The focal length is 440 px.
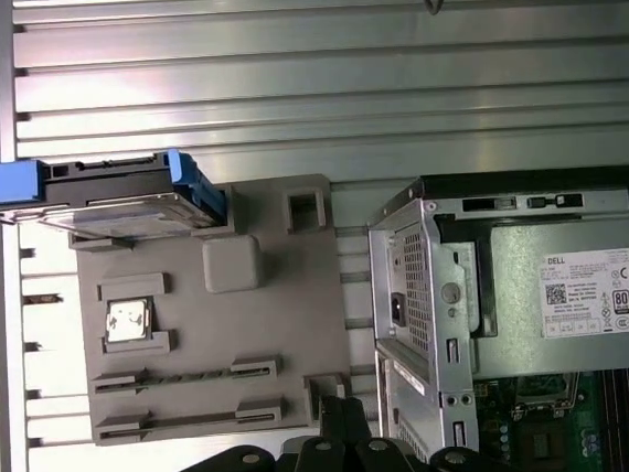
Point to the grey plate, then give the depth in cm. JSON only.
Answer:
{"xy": [258, 331], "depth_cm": 36.0}

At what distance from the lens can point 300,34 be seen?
0.390m

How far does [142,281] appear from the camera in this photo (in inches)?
13.89

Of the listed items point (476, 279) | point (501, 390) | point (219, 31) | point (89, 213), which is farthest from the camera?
point (219, 31)

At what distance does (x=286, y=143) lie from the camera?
0.382 metres

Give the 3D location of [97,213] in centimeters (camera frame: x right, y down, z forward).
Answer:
(-12.0, -1.2, 24.0)

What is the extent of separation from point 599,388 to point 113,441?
391mm

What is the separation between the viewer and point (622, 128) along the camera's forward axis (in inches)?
15.43

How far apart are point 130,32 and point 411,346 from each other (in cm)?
35.4

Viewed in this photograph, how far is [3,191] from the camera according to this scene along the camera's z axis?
0.701 feet

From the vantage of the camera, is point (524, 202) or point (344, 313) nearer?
point (524, 202)

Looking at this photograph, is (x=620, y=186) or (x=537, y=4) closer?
(x=620, y=186)

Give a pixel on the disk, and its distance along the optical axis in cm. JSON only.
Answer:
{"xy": [103, 194], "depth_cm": 22.0}

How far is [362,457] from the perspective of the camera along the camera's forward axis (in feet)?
0.352

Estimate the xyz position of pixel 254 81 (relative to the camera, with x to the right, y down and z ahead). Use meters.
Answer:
(-0.053, -0.136, 0.386)

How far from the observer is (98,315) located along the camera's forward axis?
356 mm

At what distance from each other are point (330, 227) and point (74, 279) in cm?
22.2

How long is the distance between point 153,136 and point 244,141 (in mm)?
79

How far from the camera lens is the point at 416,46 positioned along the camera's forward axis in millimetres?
392
